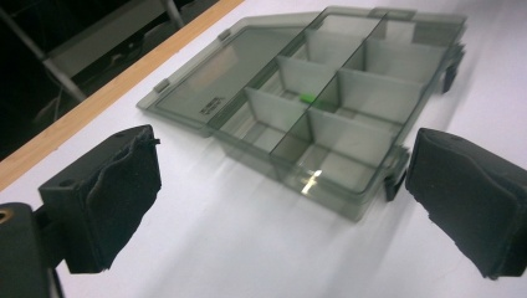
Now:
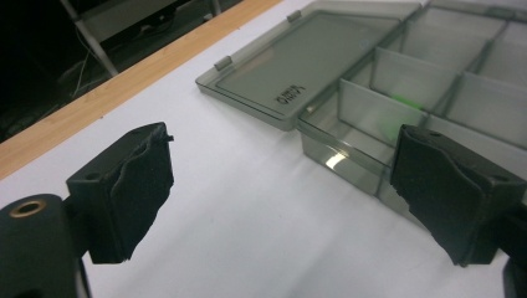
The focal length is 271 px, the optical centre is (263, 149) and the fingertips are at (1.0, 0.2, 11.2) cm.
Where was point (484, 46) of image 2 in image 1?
[361, 44]
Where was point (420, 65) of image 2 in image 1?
[312, 67]
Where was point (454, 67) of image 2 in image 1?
[336, 66]
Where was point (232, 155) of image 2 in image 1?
[167, 165]
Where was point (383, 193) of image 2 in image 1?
[286, 178]
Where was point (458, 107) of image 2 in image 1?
[347, 97]
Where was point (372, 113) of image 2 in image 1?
[276, 113]
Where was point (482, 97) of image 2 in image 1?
[360, 87]
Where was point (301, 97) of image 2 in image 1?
[221, 107]
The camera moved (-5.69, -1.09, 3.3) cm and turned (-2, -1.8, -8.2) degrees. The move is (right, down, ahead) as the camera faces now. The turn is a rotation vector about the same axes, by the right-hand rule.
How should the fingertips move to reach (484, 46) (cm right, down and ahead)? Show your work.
Match in image 1: (361, 44)
Lens distortion: small
With the camera's turn undone = (361, 44) rotated by (2, 1.8, 8.2) degrees = (387, 48)
Shift in x = 387 - 484 = -97 px
Pixels from centre = 387 - 263 = 124 px
Depth = (focal length × move right - pixels from centre × move ahead) / shift = (271 × (-5.69) - 124 × 3.3) / (-97) = (-1541.99 - 409.2) / (-97) = -1951.19 / (-97) = 20.1 cm
Right of the camera ≈ 16.6 cm
Down from the camera ≈ -7.7 cm
From the fingertips = (right, down, depth) - fingertips = (16.6, -7.7, 20.1) - (1.0, 0.2, 11.2) = (15.6, -7.9, 8.9) cm
Between the fingers? no
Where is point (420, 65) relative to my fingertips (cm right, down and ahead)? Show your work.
Match in image 1: (312, 67)
Lens distortion: small
With the camera's turn undone = (312, 67) rotated by (2, 1.8, 8.2) degrees = (334, 65)
Shift in x = 334 - 420 = -86 px
Pixels from centre = 334 - 263 = 71 px
Depth = (focal length × move right - pixels from centre × move ahead) / shift = (271 × (-5.69) - 71 × 3.3) / (-86) = (-1541.99 - 234.3) / (-86) = -1776.29 / (-86) = 20.7 cm
Right of the camera ≈ 12.2 cm
Down from the camera ≈ -6.5 cm
From the fingertips = (right, down, depth) - fingertips = (12.2, -6.5, 20.7) - (1.0, 0.2, 11.2) = (11.2, -6.7, 9.5) cm
Between the fingers? no
